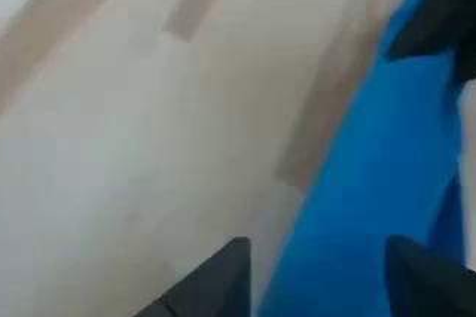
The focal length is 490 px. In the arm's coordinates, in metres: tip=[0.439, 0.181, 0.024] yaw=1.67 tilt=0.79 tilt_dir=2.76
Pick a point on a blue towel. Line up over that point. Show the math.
Blue towel: pixel (368, 258)
Spot straight below the gripper: (277, 262)
Offset right in the image ≈ 0.026 m
Offset up in the image ≈ 0.001 m
Image right, in the arm's axes = (cos(yaw), sin(yaw)) = (cos(1.67), sin(1.67)) = (-0.099, 0.995)
Image up, in the arm's axes = (-sin(yaw), cos(yaw)) = (-0.995, -0.099)
Move = offset right · image right + offset up · image up = 0.026 · (-0.099, 0.995) + 0.001 · (-0.995, -0.099) = (-0.004, 0.026) m
Target = tip + move = (0.439, 0.181) + (-0.004, 0.026) = (0.435, 0.207) m
Length of the move = √((-0.004)² + 0.026²) = 0.026 m
Lined up to begin with (within 0.02 m)? 0.026 ≥ 0.02, so no
